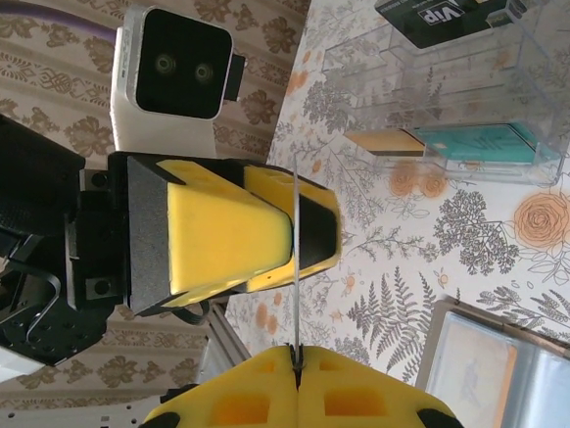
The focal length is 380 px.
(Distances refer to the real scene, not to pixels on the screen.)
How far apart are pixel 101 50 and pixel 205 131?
0.550m

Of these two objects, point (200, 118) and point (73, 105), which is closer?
point (200, 118)

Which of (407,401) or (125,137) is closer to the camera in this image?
(407,401)

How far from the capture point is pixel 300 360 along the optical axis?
0.080 m

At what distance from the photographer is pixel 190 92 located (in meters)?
0.175

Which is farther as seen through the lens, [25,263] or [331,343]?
[331,343]

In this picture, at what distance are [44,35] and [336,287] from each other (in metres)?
0.570

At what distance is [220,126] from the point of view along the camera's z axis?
28.47 inches

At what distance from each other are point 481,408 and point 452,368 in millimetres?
32

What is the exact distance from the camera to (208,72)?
6.92 inches

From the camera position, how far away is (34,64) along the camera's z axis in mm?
585

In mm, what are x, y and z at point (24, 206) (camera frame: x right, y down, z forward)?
(-132, -4, 195)

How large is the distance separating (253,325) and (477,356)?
1.335ft

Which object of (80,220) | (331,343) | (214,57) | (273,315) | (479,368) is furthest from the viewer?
(273,315)

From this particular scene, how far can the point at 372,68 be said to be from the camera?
0.472 metres

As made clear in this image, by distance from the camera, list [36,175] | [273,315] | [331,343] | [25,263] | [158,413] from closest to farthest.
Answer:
[158,413]
[36,175]
[25,263]
[331,343]
[273,315]

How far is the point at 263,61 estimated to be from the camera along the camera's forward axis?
73.2 centimetres

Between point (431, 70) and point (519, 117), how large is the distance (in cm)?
12.2

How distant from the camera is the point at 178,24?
0.532 ft

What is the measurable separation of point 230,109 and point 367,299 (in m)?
0.472

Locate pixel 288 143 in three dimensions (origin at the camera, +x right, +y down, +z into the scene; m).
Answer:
(0.006, -0.117, 0.641)

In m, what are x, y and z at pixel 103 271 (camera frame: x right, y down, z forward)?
(-0.077, 0.025, 0.163)

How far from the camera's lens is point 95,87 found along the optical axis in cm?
62.5
